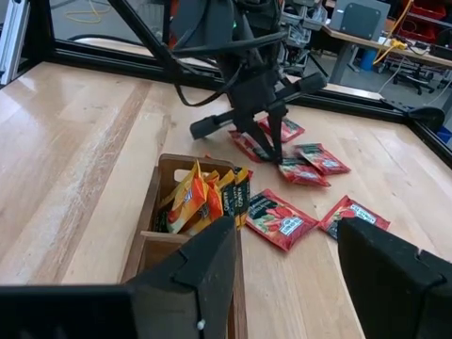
If fog creeps into the image from the top edge, which of the red tea sachet at (278, 220) or the red strawberry sachet at (317, 155) is swallowed first? the red strawberry sachet
Which thirds line would the red strawberry sachet at (317, 155) have to cross the centre of the frame to reach: left or right? left
If air were blown at the red strawberry sachet at (317, 155) from the photo's middle outward, which way would the red strawberry sachet at (317, 155) be pushed, left or right? right
If the photo is cropped starting at the lower edge, would the red strawberry sachet at (317, 155) be removed before the red tea sachet at (278, 220)? no
